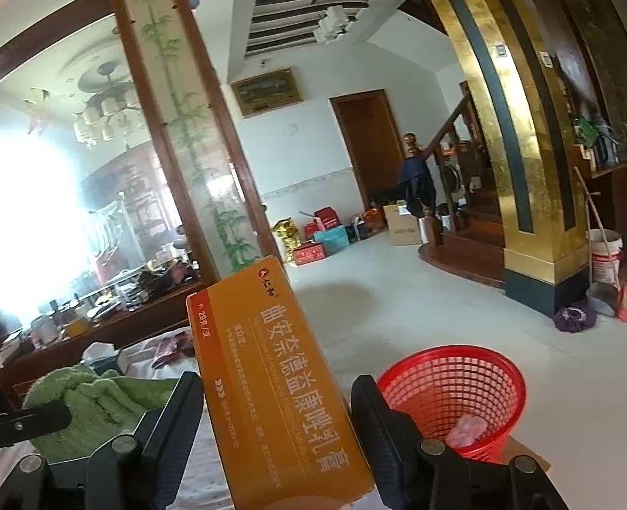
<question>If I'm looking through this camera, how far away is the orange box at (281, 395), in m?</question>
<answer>0.101 m.</answer>
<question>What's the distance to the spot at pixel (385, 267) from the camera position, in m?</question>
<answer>3.274 m.</answer>
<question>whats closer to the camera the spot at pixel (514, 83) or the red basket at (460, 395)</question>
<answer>The red basket at (460, 395).</answer>
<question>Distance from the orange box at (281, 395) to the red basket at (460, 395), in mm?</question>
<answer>447 mm.</answer>
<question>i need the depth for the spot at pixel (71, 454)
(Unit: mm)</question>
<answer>138 mm.</answer>
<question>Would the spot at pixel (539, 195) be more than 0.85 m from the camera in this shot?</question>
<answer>Yes.</answer>
